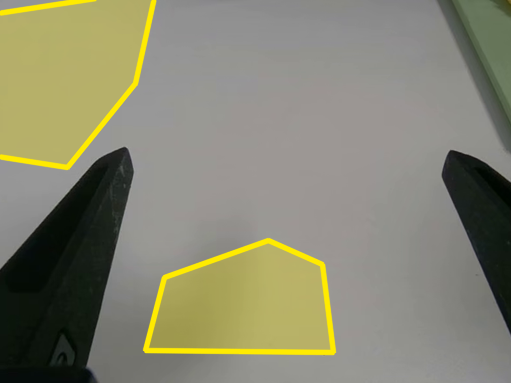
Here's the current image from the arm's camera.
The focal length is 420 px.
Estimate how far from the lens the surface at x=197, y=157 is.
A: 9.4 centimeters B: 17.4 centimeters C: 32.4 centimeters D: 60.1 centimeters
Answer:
C: 32.4 centimeters
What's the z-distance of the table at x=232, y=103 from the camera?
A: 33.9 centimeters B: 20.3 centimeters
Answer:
A: 33.9 centimeters
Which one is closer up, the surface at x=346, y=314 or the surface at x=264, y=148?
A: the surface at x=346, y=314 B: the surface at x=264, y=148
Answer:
A: the surface at x=346, y=314
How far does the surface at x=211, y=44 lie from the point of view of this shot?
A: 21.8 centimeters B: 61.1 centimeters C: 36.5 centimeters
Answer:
C: 36.5 centimeters
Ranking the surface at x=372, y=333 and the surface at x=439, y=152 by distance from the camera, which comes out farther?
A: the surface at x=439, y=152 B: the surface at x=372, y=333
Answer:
A: the surface at x=439, y=152
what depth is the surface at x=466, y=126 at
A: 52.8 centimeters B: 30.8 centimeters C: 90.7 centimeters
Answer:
B: 30.8 centimeters
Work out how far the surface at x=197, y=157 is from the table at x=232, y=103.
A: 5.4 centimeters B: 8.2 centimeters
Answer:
A: 5.4 centimeters
